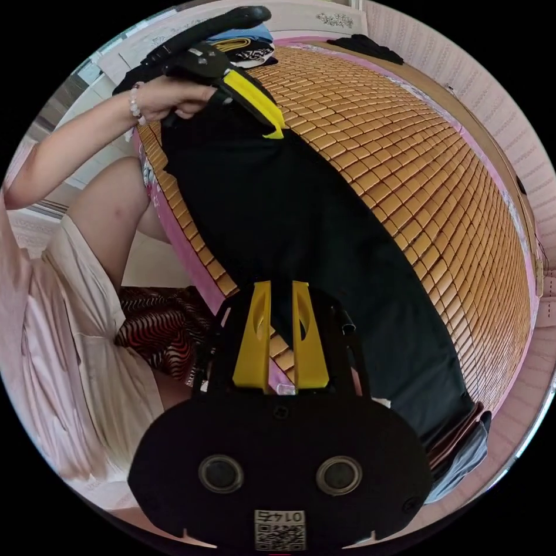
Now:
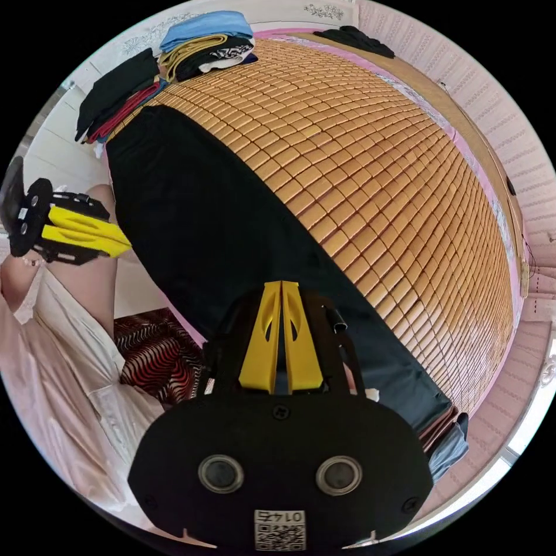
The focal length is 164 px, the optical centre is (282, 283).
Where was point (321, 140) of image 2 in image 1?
[335, 119]
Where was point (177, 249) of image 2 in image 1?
[200, 195]
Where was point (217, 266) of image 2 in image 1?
[236, 207]
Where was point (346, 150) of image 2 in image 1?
[357, 128]
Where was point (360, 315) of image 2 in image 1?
[381, 262]
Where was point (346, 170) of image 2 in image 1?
[358, 141]
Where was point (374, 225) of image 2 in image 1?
[387, 183]
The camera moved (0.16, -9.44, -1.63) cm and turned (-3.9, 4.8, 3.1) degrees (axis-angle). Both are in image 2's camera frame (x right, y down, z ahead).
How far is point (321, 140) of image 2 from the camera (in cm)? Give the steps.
In image 1: (335, 119)
Lens distortion: too large to triangulate
Estimated depth ≈ 22.0 cm
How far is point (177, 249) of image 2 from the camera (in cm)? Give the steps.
In image 1: (200, 195)
Lens distortion: too large to triangulate
Estimated depth ≈ 21.4 cm
